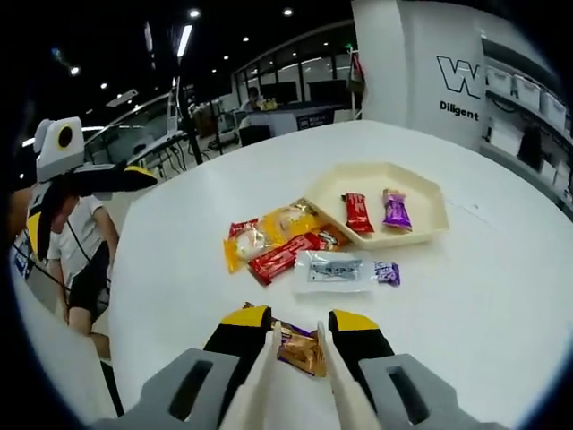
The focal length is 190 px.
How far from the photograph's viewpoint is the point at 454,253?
0.177m

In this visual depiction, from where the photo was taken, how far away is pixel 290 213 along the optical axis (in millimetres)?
246

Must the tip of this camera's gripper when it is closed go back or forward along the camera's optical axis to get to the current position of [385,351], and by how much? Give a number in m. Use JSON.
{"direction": "back", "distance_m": 0.071}

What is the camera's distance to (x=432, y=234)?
17.2cm

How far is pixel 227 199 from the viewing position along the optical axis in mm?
344

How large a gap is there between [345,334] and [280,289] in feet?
0.378

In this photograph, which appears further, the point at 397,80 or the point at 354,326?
the point at 397,80

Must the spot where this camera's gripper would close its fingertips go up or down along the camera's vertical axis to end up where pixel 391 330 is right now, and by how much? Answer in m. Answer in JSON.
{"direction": "down", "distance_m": 0.037}

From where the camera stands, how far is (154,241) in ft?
0.887

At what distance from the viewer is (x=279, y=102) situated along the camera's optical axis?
8.028ft

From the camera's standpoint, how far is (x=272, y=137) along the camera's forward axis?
240.1 centimetres

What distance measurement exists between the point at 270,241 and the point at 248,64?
19.577ft

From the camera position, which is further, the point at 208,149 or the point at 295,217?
the point at 208,149

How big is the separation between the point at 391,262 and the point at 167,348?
0.849 feet

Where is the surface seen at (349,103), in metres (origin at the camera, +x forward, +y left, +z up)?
(2.208, -0.736, 1.696)

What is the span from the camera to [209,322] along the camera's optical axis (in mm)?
155

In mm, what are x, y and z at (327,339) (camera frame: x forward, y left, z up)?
(73, -13, -52)

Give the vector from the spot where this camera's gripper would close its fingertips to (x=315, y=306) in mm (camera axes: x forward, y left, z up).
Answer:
(35, -6, -21)

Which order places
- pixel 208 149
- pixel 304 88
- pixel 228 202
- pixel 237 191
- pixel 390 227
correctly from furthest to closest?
1. pixel 208 149
2. pixel 304 88
3. pixel 237 191
4. pixel 228 202
5. pixel 390 227

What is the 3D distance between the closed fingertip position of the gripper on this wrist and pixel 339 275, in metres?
0.053

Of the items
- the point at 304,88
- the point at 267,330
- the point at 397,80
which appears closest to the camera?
the point at 267,330

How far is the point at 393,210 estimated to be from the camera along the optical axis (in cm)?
22.2

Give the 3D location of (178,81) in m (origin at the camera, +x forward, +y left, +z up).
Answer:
(0.481, 0.475, 0.568)

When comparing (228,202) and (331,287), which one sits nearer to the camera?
(331,287)

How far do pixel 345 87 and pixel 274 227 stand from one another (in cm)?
327.1

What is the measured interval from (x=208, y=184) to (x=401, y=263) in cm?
42.9

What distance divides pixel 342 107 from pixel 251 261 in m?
2.613
